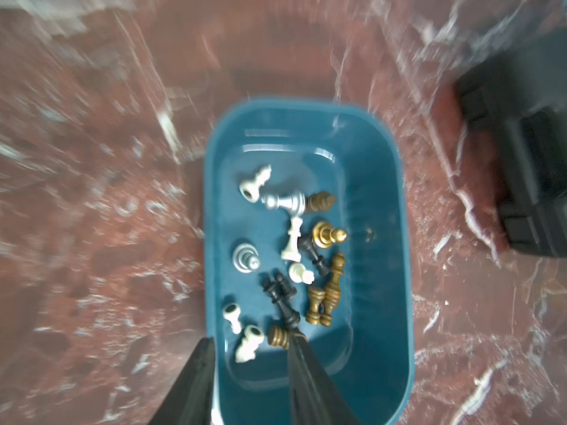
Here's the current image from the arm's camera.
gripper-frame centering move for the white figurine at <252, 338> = 0.1 centimetres to the right and 10.4 centimetres down.
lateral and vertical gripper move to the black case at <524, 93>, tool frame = 29.2 centimetres to the right and 7.8 centimetres up.
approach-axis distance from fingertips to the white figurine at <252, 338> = 8.0 centimetres.
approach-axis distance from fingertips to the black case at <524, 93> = 21.6 centimetres.
